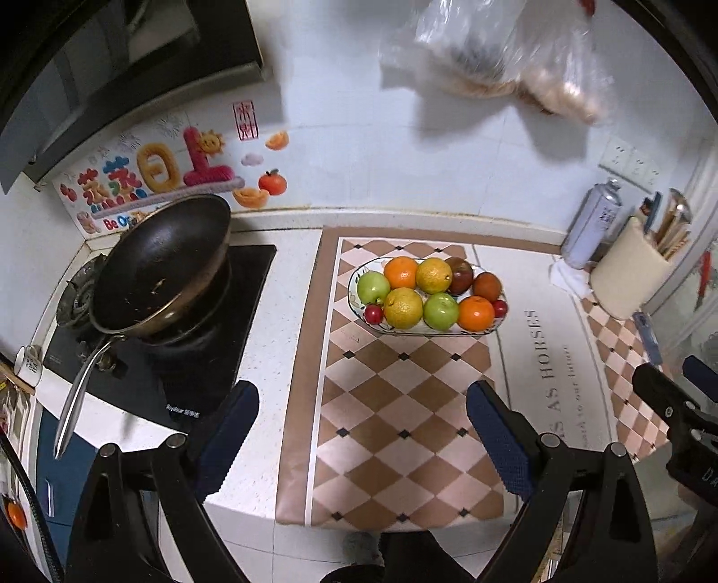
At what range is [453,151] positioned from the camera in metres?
0.44

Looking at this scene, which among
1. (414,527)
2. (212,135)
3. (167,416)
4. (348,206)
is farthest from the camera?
(348,206)

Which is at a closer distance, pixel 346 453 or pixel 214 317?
pixel 346 453

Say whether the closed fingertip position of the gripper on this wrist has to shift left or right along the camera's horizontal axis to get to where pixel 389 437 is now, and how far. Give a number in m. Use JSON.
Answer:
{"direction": "right", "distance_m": 0.039}

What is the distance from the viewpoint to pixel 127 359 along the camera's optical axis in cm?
39.3

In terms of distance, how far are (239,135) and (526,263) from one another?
66.0 centimetres

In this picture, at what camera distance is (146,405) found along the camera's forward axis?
0.34 m

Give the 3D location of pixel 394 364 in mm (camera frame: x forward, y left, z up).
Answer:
(409, -50, -90)

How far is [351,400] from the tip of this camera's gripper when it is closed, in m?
0.27

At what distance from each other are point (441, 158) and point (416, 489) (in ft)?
1.80

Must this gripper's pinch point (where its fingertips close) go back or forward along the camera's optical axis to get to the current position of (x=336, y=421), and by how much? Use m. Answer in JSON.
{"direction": "forward", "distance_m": 0.227}

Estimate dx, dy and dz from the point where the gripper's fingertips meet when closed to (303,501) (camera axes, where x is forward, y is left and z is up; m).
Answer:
(0.158, 0.076, -0.223)

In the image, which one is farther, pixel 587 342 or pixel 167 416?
pixel 587 342

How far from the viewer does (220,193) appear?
0.53m

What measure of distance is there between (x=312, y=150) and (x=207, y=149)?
0.733 feet

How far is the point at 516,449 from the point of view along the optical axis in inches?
2.69

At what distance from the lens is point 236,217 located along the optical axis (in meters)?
0.57

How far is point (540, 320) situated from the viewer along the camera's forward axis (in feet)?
1.47

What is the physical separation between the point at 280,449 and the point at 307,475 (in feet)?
0.17

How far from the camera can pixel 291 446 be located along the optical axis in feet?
1.09

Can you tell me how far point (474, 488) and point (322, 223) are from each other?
574mm

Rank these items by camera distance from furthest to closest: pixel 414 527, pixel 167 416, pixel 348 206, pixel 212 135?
pixel 348 206, pixel 212 135, pixel 167 416, pixel 414 527

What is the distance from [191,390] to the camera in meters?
0.37

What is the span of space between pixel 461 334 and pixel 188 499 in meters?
0.44

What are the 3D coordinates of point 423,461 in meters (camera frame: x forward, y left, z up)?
(0.322, -0.085, -0.211)

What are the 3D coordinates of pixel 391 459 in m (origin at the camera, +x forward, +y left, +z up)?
(0.325, -0.041, -0.206)

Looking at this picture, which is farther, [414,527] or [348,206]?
[348,206]
